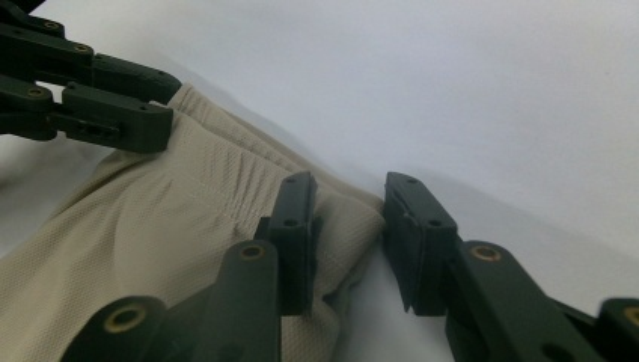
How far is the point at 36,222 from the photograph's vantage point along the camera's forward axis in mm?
175

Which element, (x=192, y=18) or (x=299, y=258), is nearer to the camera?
(x=299, y=258)

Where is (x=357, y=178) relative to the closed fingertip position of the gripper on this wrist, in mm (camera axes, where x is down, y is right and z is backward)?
(-7, 5, -1)

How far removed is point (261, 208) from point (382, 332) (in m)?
0.06

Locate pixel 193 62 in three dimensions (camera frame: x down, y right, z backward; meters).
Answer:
(-0.068, -0.073, -0.189)

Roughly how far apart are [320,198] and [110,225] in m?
0.10

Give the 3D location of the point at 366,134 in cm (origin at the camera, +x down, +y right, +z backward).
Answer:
(-1.9, 2.0, -13.5)

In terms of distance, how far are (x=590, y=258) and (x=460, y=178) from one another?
0.138 ft

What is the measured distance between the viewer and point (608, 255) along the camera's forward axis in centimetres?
9.1

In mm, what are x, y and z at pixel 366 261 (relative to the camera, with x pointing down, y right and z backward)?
(24, 14, -95)

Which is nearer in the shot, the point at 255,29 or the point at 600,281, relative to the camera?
the point at 600,281

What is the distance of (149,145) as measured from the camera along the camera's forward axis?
0.14 metres

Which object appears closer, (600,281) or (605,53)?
(600,281)

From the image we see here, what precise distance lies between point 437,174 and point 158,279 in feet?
0.34

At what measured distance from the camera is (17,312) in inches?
5.09

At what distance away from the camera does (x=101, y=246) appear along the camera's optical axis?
13.3 centimetres

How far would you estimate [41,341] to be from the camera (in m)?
0.11

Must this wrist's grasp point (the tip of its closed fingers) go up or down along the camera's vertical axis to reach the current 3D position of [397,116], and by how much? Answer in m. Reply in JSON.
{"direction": "up", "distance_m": 0.033}

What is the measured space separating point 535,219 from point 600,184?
0.02m

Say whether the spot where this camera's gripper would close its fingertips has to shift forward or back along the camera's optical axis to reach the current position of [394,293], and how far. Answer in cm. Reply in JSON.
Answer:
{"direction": "back", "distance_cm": 2.0}

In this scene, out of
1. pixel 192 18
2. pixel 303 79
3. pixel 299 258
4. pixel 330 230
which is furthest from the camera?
pixel 192 18

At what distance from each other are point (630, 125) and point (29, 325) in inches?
8.48

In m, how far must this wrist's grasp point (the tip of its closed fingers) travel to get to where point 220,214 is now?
0.05

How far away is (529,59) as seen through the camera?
0.12 meters

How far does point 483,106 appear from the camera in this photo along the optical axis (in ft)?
0.41

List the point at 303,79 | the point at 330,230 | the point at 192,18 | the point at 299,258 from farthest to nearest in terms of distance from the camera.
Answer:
the point at 192,18
the point at 303,79
the point at 330,230
the point at 299,258

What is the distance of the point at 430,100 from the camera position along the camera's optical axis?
0.13 metres
